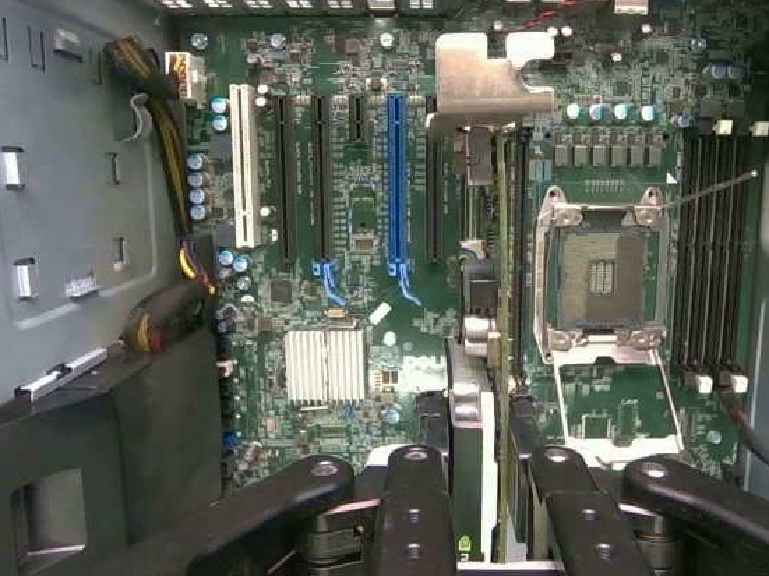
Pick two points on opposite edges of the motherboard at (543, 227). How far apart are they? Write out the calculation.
Physical size ~ 30.6 cm
Endpoints: (214, 234), (755, 223)
Size in pixels = sqrt((755 - 214)**2 + (234 - 223)**2) = 541 px
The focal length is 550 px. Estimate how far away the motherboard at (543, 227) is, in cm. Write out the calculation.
Distance = focal length * physical size / size in pixels = 550 * 30.6 / 541 = 31.1 cm
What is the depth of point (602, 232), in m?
0.309
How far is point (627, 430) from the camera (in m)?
0.328
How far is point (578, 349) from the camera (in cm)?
31.1
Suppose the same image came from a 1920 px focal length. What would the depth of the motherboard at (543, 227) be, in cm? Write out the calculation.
Distance = focal length * physical size / size in pixels = 1920 * 30.6 / 541 = 108.6 cm
